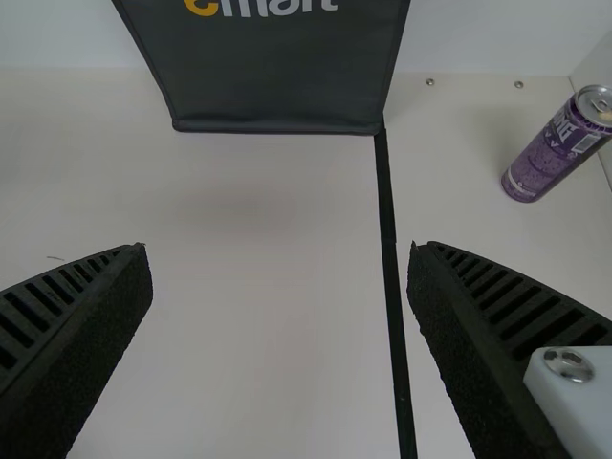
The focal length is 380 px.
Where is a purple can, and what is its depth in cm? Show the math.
Pixel: (557, 147)
Edges: (544, 126), (582, 163)
Size in the image = √((582 - 544)² + (163 - 126)²) = 53 px
True size ≈ 5.6 cm
Distance = focal length × true size / size in the image = 380 × 5.6 / 53 = 40.2 cm
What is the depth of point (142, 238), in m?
0.471
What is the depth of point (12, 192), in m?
0.497
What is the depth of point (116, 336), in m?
0.092
